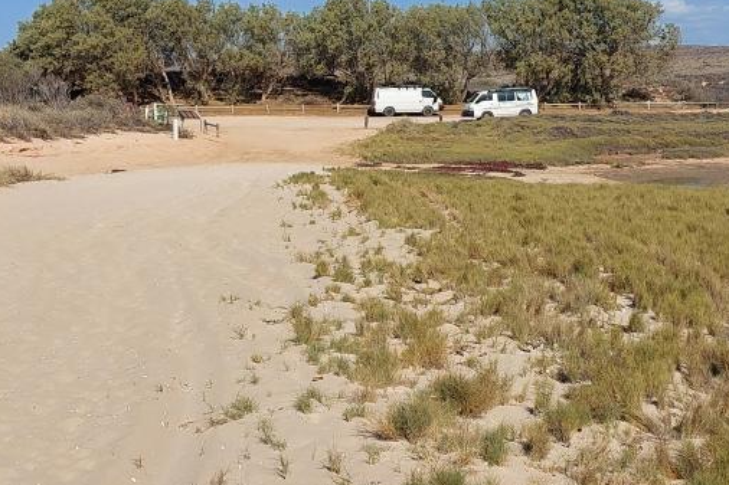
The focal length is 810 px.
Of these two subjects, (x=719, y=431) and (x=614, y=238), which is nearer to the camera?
(x=719, y=431)

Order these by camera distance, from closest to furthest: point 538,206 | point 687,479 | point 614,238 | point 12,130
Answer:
point 687,479, point 614,238, point 538,206, point 12,130

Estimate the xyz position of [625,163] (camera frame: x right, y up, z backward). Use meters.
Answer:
(8.91, 2.76, -27.50)

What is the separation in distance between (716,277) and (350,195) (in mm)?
8066

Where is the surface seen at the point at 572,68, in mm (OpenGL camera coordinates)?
(14214, 11946, -54188)

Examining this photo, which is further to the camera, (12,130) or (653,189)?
(12,130)

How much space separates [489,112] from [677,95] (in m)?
22.6

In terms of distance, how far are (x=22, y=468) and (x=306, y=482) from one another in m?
1.91

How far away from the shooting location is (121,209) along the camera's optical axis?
1524 cm

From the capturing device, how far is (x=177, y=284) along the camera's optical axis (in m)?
10.5

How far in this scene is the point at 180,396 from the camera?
6.88 metres

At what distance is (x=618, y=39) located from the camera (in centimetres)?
5253

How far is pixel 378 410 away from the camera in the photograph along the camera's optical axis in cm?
636

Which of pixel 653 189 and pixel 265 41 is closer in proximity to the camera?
pixel 653 189

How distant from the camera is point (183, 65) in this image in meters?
54.0

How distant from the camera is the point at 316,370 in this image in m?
7.36

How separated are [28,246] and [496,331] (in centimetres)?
723

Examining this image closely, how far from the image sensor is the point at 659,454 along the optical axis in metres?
5.36

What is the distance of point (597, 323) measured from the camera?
841 cm

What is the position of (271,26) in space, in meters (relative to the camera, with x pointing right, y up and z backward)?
(-6.43, 15.00, -54.67)

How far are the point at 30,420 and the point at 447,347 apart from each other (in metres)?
3.58

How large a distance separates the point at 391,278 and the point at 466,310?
1.60 meters

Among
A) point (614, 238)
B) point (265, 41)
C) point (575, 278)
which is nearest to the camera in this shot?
point (575, 278)
